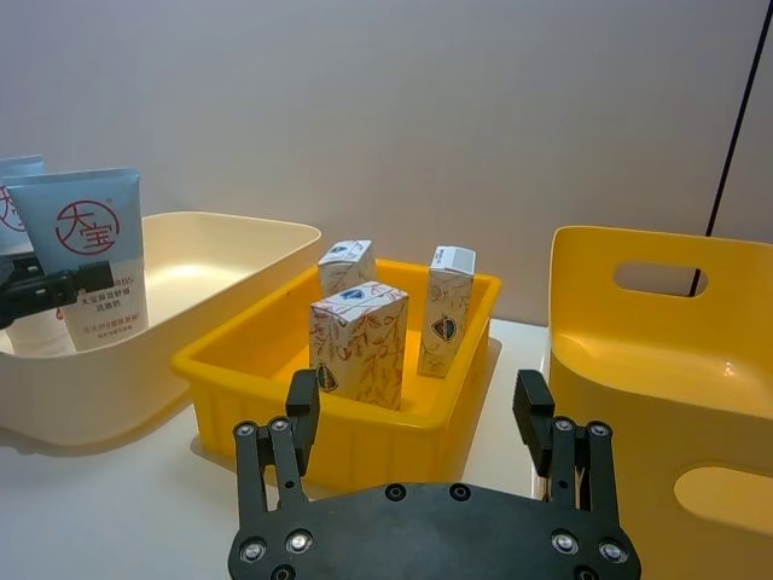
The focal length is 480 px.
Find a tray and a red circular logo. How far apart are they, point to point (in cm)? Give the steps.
Tray: pixel (436, 438), depth: about 24.6 cm
Red circular logo: pixel (87, 224), depth: about 33.8 cm
Offset across the image: about 27.1 cm
Depth offset = 33.8 - 24.6 = 9.2 cm
Total distance = sqrt(offset across the image^2 + depth offset^2) = sqrt(27.1^2 + 9.2^2) = 28.6 cm
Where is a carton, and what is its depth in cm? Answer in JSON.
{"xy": [358, 326], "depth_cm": 29.1}
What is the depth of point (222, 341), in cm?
33.4
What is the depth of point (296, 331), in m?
0.43
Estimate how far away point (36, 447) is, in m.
0.32
